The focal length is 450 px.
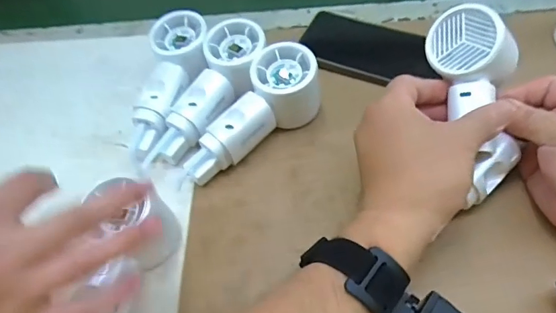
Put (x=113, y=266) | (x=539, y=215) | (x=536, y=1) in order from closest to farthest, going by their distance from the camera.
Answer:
(x=113, y=266) < (x=539, y=215) < (x=536, y=1)

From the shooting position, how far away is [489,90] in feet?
1.13

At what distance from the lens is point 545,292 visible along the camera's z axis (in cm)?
31.4

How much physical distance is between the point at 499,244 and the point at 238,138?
0.22m

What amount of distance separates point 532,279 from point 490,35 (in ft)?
0.58

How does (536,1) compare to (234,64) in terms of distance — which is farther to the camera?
(536,1)

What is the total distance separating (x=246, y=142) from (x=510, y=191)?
22.1cm

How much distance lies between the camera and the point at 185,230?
0.38 meters

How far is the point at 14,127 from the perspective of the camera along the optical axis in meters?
0.47

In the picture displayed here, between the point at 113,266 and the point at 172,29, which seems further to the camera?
the point at 172,29

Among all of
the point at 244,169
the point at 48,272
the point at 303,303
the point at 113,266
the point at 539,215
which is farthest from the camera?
the point at 244,169

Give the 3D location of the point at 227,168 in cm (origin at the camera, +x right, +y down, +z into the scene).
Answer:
(-4.4, 1.0, 40.4)

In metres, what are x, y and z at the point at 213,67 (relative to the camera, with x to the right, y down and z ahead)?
(-0.061, -0.083, 0.424)

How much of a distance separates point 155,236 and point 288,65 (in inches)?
7.83

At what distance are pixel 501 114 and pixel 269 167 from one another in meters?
0.19

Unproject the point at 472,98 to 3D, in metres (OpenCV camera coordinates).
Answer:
(0.147, -0.044, 0.343)

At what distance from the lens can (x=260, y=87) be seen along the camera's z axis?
0.39 metres

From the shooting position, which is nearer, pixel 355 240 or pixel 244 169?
pixel 355 240

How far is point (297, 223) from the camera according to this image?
0.37 metres

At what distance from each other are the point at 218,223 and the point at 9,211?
0.536ft

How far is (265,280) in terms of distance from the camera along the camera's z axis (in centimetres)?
33.7

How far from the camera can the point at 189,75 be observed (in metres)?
0.44

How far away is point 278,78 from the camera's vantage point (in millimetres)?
403
